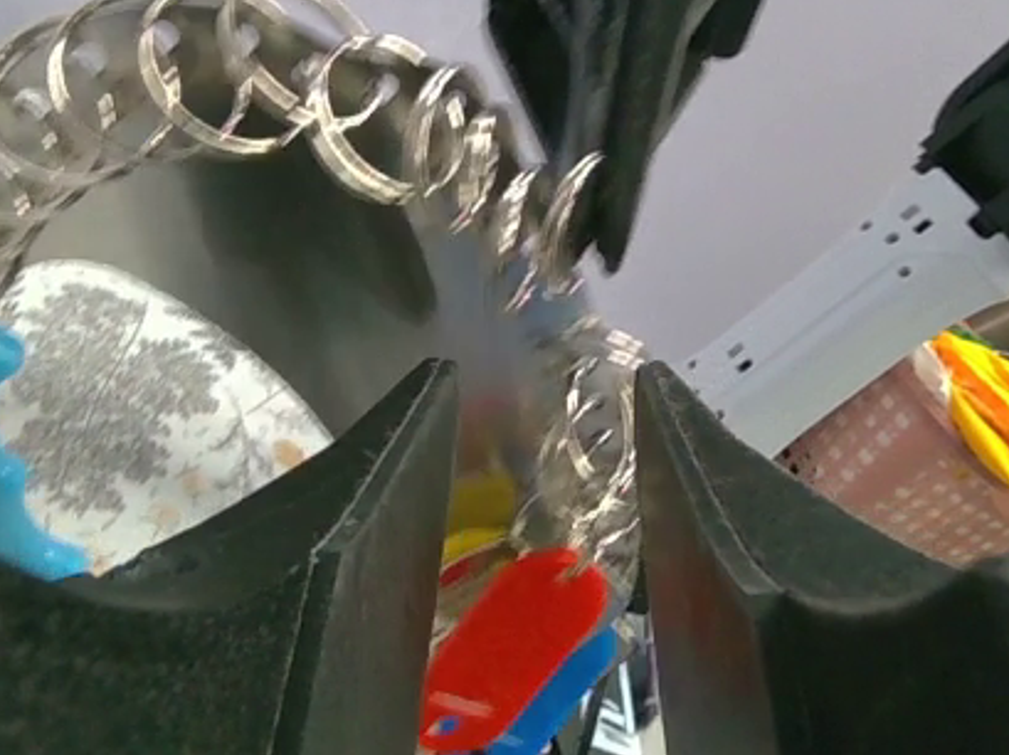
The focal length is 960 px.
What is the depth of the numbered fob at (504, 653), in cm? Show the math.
Physical span ≈ 1.9 cm
Opposite edges: (465, 618), (541, 685)
Span in the image = √((541 - 465)² + (685 - 618)²) = 101 px
Depth = focal length × physical span / span in the image = 960 × 1.9 / 101 = 18.1 cm
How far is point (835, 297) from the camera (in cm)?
44.5
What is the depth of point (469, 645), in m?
0.17
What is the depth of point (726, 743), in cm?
7.5
